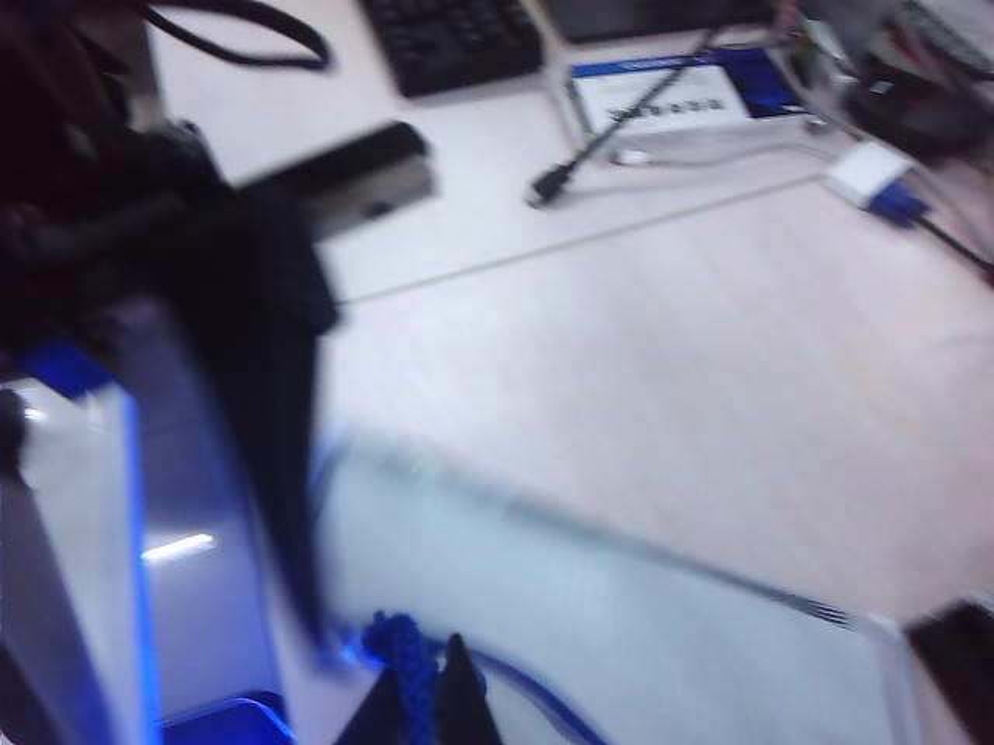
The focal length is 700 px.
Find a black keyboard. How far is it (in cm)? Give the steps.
Pixel: (443, 45)
Endpoints: (384, 48), (541, 48)
Apparent span = 541 - 384 = 157 px
Physical span ≈ 13.9 cm
Depth = focal length × physical span / apparent span = 700 × 13.9 / 157 = 62.0 cm
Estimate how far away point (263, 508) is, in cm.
12.3
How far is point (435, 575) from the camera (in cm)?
38.7
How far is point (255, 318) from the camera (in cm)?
12.9
